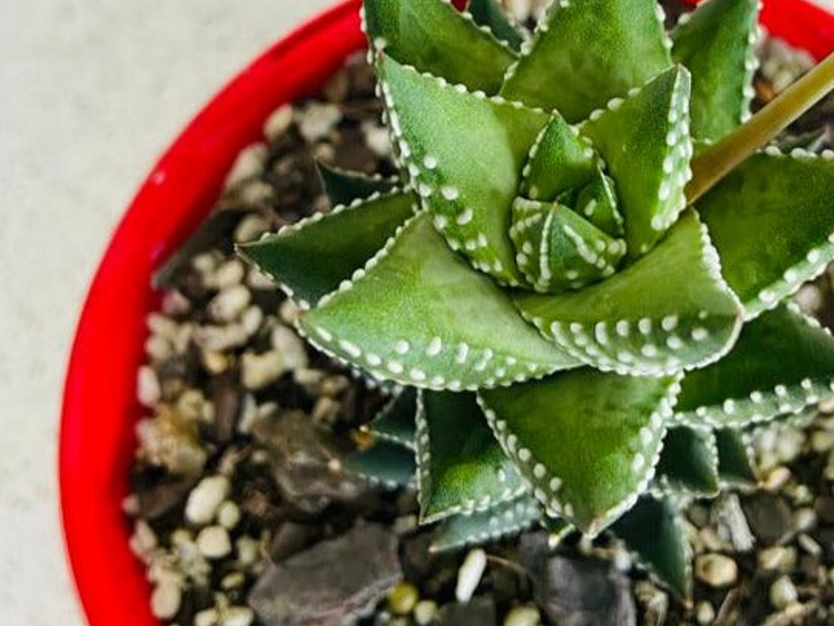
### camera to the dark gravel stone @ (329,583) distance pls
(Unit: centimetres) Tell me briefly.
The range from the camera to the dark gravel stone @ (329,583) is 28.6 centimetres.

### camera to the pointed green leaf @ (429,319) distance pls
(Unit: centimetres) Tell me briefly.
The range from the camera to the pointed green leaf @ (429,319) is 21.9 centimetres.

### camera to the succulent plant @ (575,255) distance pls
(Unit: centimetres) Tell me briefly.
The range from the camera to the succulent plant @ (575,255) is 22.1 centimetres.

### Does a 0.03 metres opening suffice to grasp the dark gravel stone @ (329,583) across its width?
yes

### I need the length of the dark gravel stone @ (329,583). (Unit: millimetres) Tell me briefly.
The actual length of the dark gravel stone @ (329,583) is close to 21 millimetres.

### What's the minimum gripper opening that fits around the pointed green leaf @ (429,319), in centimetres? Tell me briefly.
The width of the pointed green leaf @ (429,319) is 1.5 centimetres.

